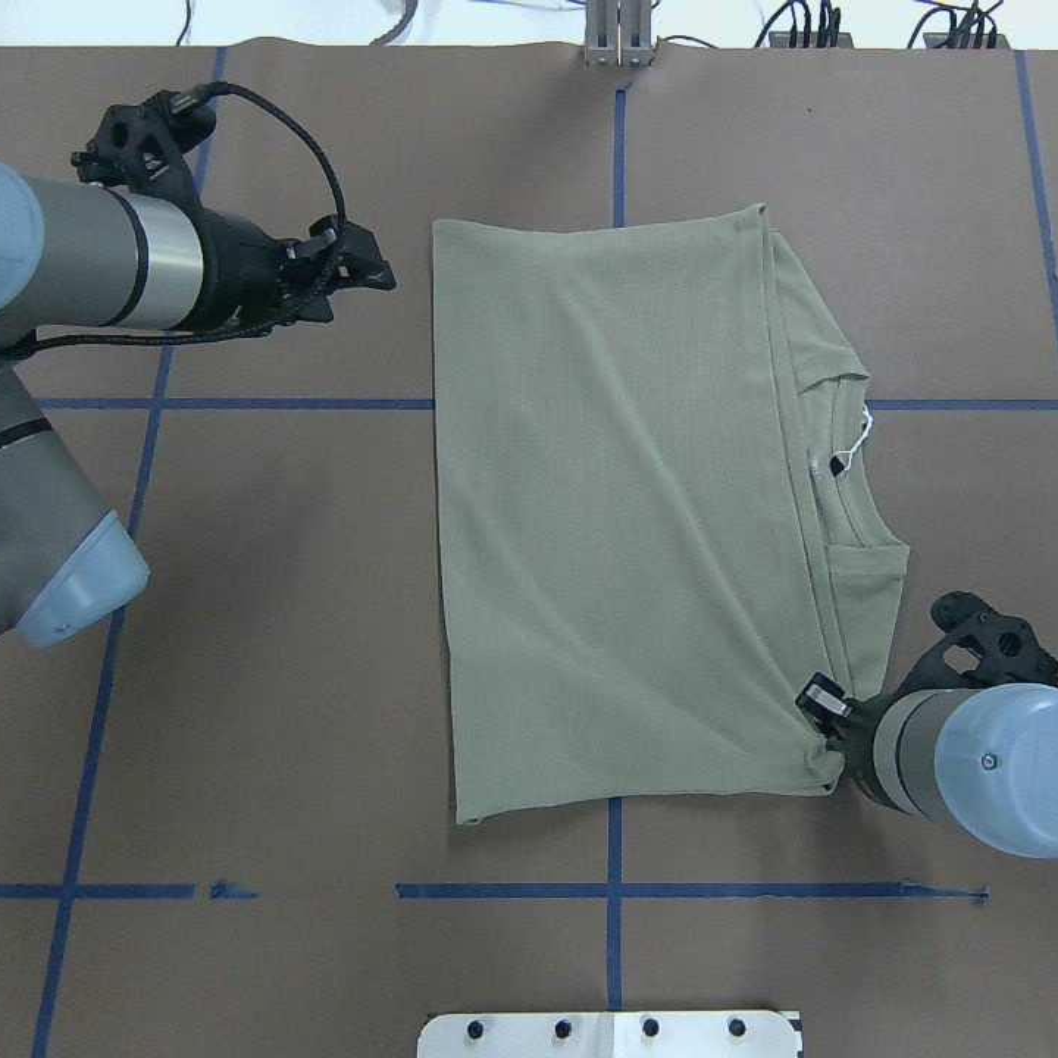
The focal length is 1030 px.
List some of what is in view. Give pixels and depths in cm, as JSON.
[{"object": "aluminium frame post", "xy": [616, 33], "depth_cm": 99.0}]
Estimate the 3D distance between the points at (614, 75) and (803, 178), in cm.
21.9
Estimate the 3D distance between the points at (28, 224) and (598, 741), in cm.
49.0
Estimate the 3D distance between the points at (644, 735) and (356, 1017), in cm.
28.3
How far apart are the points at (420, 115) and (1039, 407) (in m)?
0.651
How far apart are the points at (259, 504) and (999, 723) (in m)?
0.635
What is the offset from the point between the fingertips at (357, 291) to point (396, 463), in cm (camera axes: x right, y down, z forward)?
0.1, 12.1, 11.5
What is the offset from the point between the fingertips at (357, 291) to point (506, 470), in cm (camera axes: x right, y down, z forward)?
9.8, 12.8, 9.9
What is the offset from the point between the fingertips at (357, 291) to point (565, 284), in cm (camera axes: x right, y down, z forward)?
14.4, -3.9, 14.3
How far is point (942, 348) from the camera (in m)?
0.925
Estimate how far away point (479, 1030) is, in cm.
70.9
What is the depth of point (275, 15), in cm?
119.3
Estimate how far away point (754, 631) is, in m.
0.812
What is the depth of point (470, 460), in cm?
86.2
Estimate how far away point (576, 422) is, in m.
0.884
